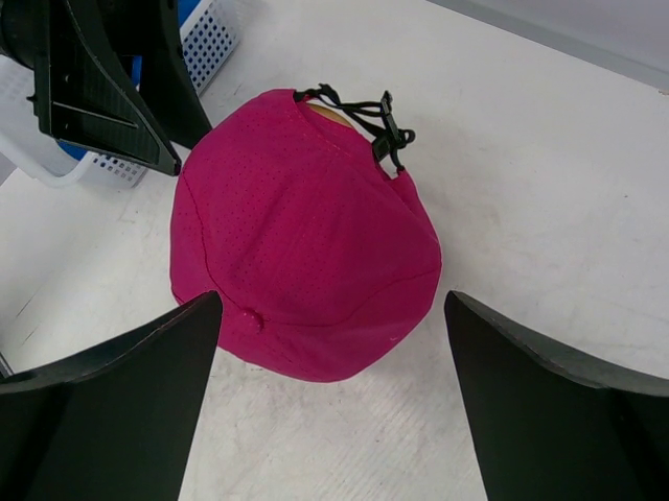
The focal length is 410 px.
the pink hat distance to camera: 20.4 centimeters
